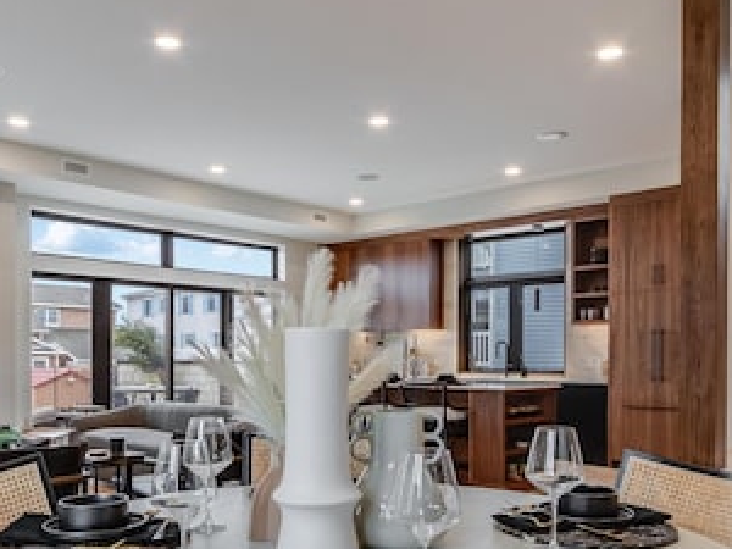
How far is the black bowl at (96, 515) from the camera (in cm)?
147.9
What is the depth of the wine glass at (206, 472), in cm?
145.4
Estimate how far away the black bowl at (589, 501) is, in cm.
161.2
